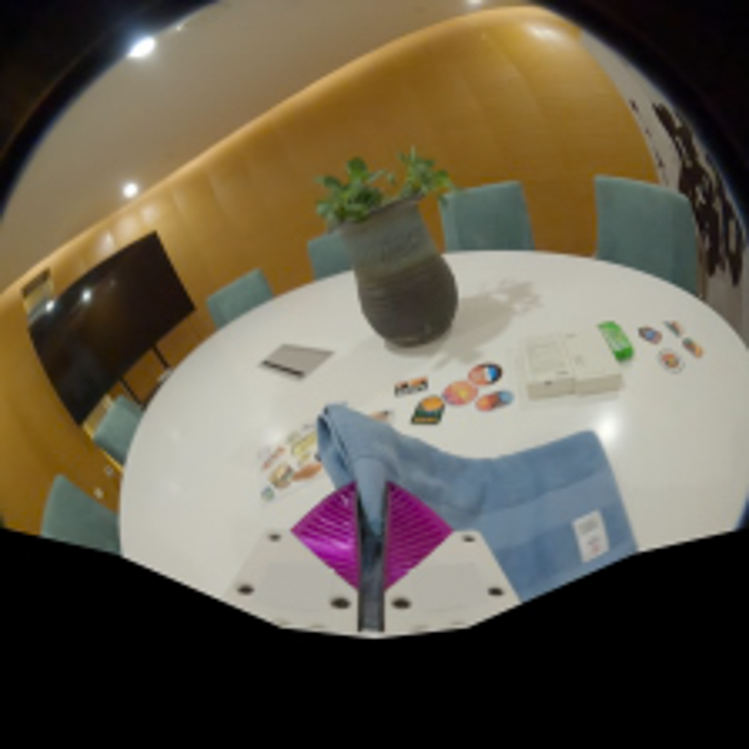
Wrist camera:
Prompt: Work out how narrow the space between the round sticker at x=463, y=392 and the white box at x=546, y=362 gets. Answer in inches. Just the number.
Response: 3.1

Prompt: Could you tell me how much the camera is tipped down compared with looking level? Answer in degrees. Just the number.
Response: 31

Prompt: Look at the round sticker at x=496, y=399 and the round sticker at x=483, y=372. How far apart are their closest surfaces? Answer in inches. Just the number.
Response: 1.2

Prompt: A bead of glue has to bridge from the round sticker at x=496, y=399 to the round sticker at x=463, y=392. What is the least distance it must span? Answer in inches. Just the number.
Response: 0.7

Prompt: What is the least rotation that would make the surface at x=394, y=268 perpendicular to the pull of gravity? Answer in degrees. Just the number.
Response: 81

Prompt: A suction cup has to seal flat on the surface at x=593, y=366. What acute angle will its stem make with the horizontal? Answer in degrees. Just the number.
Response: 89

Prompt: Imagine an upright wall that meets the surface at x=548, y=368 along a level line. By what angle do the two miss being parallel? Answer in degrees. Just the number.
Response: 90

